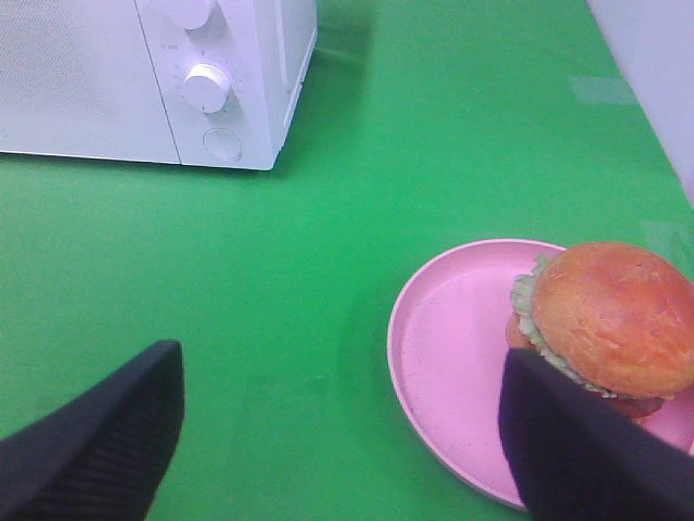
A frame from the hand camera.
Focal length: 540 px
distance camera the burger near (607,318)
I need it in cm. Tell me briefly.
Along the camera's viewing axis, the burger near (607,318) is 29.1 cm out.
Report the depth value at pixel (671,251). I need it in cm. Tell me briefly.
The z-distance from the camera to pixel (671,251) is 48.1 cm.
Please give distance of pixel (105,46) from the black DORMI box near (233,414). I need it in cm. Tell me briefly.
No black DORMI box in view, so I can't say.
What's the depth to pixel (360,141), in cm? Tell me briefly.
Pixel (360,141) appears at a camera distance of 58.1 cm.
